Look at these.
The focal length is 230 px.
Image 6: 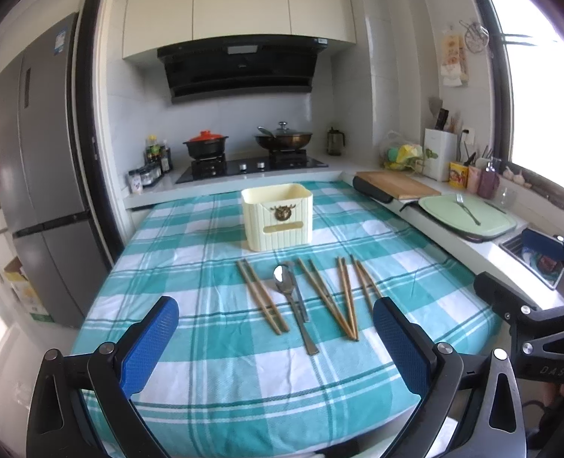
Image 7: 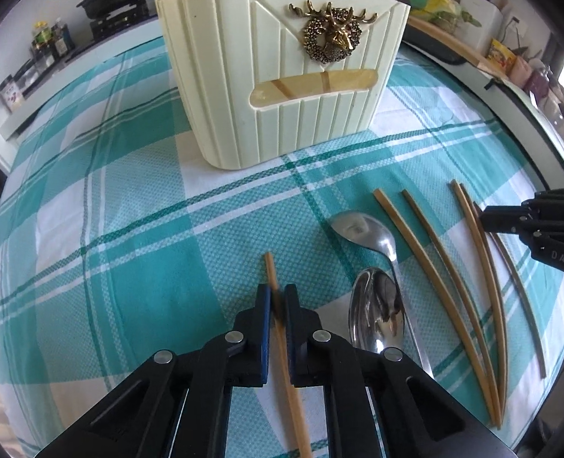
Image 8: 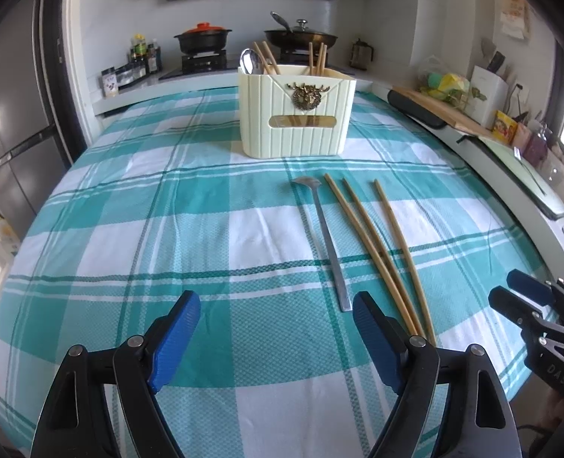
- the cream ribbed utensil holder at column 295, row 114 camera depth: 0.280 metres
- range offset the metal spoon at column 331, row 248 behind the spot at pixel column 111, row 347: 0.084 metres
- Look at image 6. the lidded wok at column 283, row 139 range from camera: 1.090 metres
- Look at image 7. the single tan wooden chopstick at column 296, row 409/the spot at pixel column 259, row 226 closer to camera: the single tan wooden chopstick at column 296, row 409
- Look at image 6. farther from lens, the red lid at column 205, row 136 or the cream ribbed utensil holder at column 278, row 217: the red lid
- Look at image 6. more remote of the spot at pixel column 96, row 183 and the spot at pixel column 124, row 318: the spot at pixel column 96, row 183
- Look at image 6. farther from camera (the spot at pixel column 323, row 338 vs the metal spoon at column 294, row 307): the metal spoon at column 294, row 307
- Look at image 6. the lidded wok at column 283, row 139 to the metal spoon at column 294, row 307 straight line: 0.916 metres
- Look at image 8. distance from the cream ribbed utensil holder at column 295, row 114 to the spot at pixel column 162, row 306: 0.271 metres
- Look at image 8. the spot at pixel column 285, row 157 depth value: 0.329 metres
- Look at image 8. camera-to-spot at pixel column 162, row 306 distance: 0.162 metres
